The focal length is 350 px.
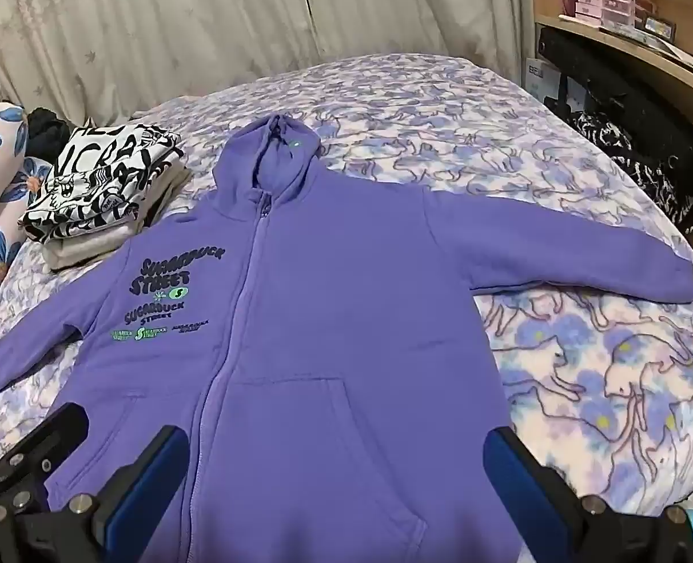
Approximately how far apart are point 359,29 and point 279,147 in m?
0.952

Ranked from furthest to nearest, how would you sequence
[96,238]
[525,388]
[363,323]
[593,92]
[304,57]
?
1. [304,57]
2. [593,92]
3. [96,238]
4. [363,323]
5. [525,388]

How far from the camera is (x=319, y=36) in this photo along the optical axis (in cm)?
117.9

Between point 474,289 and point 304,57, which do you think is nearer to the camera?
point 474,289

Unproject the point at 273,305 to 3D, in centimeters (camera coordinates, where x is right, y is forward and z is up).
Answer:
(-7.8, 37.1, -2.5)

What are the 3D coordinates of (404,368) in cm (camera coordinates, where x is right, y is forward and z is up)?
(4.9, 28.7, -7.3)

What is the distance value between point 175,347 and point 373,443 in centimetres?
24.3

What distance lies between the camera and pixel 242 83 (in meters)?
1.297

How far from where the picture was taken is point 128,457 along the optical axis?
0.795 ft

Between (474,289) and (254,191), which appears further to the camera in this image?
(254,191)

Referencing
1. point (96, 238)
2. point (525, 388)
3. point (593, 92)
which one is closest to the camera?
point (525, 388)

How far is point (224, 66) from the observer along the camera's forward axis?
4.021 feet

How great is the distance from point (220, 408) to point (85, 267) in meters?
0.495

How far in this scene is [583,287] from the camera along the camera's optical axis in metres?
0.336

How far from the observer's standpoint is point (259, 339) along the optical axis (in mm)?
337

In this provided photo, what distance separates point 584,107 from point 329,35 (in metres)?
0.991

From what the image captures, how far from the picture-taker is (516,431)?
23.3 centimetres

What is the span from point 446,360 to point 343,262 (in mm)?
171

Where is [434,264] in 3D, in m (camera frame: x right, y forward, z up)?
(0.096, 0.374, 0.019)

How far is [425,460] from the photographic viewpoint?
216 millimetres

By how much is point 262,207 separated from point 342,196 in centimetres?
12.3

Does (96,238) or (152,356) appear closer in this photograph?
(152,356)

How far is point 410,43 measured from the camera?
1217 millimetres
